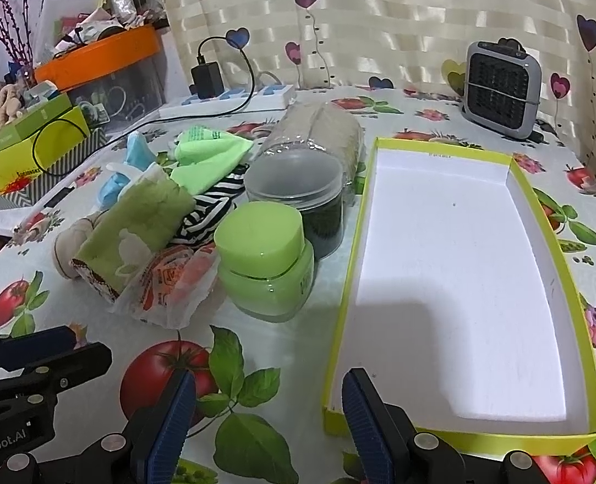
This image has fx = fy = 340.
What depth does the camera see the spot at (506, 292) at?
[A] 20.7 centimetres [B] 11.4 centimetres [C] 68.1 centimetres [D] 37.6 centimetres
Answer: A
What depth does the camera see the spot at (539, 402) at?
[A] 6.8 centimetres [B] 14.3 centimetres
Answer: B
What depth does the camera see the spot at (223, 234) at?
[A] 19.1 centimetres [B] 9.6 centimetres [C] 37.6 centimetres [D] 4.9 centimetres
Answer: A
What depth does the camera see the spot at (34, 164) at?
[A] 100.2 centimetres [B] 10.8 centimetres [C] 47.6 centimetres [D] 22.6 centimetres
Answer: C
What depth does the camera see the spot at (37, 433) at?
[A] 19.6 centimetres [B] 30.2 centimetres [C] 12.7 centimetres [D] 8.3 centimetres
Answer: D
